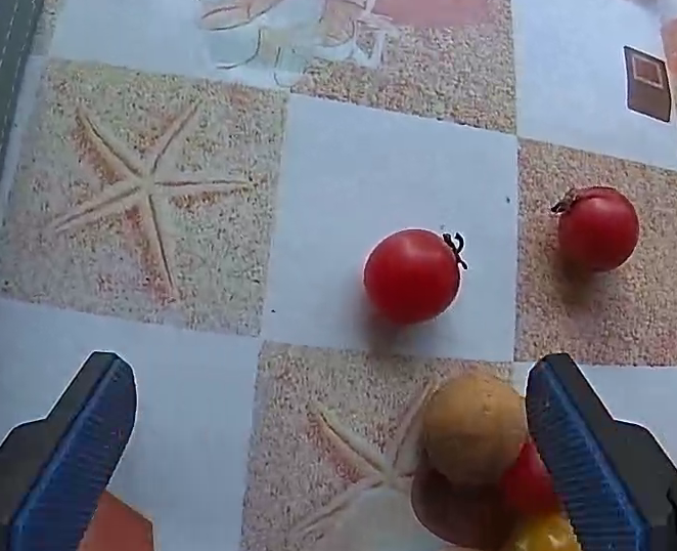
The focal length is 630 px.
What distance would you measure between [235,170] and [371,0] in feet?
0.216

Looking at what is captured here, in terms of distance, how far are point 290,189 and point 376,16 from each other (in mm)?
59

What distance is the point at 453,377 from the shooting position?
0.513 ft

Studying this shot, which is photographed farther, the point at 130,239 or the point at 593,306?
the point at 593,306

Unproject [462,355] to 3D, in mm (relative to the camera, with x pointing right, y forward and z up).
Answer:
(31, 158, -21)

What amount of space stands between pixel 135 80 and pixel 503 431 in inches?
4.86

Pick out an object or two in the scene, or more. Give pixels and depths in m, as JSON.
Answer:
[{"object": "brown round fruit", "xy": [471, 431], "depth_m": 0.135}, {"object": "red tomato", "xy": [528, 482], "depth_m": 0.140}]

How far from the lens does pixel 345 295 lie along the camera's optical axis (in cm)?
15.3

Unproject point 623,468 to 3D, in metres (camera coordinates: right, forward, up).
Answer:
(0.041, 0.082, -0.029)

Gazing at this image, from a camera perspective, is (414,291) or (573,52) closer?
(414,291)

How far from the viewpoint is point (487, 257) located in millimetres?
164

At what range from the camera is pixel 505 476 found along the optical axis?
0.142 meters

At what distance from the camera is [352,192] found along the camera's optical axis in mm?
158

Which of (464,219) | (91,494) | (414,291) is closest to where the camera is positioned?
(91,494)

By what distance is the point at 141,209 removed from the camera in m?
0.145

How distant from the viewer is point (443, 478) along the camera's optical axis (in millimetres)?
151

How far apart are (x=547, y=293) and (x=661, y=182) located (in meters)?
0.060

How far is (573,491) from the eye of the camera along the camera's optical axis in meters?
0.093
